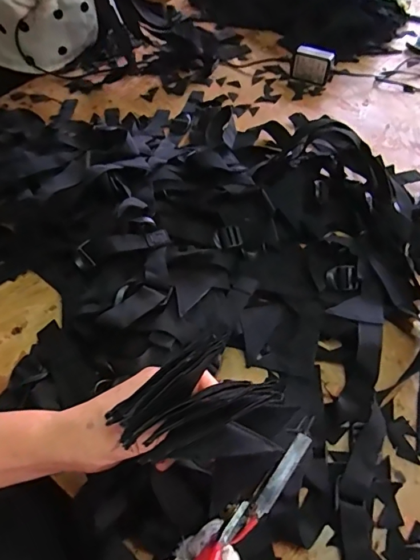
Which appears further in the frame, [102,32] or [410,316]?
[102,32]

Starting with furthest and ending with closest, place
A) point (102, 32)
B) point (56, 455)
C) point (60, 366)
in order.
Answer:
point (102, 32) > point (60, 366) > point (56, 455)

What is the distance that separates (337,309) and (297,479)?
18.4cm

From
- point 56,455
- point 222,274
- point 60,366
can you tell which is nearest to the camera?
point 56,455

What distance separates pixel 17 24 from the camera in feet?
2.47

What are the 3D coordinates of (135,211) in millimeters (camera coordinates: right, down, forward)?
(-88, -81, 513)

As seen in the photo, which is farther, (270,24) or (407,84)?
(270,24)

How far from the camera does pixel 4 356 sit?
1.601 feet

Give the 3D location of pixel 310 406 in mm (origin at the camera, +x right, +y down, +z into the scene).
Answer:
(103, 130, 447)

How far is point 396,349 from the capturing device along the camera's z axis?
0.49m

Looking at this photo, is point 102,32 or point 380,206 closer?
point 380,206

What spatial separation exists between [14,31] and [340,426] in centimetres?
82.2

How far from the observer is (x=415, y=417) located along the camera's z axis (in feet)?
1.45

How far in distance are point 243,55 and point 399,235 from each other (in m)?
0.52

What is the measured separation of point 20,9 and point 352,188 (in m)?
0.58

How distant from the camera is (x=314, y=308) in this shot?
0.51 meters

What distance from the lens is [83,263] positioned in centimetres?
51.6

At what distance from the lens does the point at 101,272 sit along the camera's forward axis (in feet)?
1.67

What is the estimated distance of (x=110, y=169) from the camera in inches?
21.43

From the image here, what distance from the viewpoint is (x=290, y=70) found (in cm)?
79.0

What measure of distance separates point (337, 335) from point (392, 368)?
66 millimetres

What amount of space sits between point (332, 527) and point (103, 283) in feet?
1.11

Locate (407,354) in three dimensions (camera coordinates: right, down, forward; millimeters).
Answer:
(220, 83, 484)
